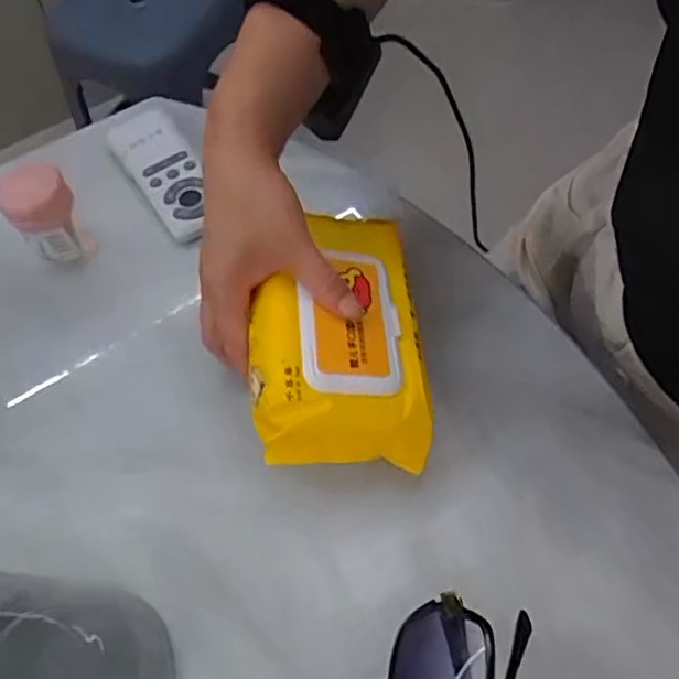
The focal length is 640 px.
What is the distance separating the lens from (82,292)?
50.4cm

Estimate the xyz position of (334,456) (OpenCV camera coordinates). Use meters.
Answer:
(-0.003, 0.068, 0.372)

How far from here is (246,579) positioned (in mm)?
390

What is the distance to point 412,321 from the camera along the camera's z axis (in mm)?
403

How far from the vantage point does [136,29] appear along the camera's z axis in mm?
1325

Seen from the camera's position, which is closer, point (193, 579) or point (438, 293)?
point (193, 579)

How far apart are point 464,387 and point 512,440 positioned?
0.046 metres

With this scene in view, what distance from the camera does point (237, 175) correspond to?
0.353 m

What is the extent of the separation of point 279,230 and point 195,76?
3.898 feet

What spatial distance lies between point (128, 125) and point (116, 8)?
0.882 m

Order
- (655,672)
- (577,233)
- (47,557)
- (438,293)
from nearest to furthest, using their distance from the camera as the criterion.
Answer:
(655,672), (47,557), (438,293), (577,233)

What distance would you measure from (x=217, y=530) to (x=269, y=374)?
0.376ft

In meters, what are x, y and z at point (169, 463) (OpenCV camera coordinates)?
(-0.114, 0.083, 0.429)

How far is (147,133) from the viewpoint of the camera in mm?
544

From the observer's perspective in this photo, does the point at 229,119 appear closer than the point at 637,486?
Yes

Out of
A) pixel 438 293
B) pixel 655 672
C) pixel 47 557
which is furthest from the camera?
pixel 438 293

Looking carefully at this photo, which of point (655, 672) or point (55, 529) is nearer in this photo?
point (655, 672)

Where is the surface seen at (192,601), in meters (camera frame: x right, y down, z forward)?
(-0.088, 0.157, 0.384)

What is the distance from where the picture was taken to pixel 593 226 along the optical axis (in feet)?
1.699

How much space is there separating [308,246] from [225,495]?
0.169 m

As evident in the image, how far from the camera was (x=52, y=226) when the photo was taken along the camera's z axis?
0.455 meters

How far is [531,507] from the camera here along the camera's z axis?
0.404 m

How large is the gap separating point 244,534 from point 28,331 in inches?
9.20
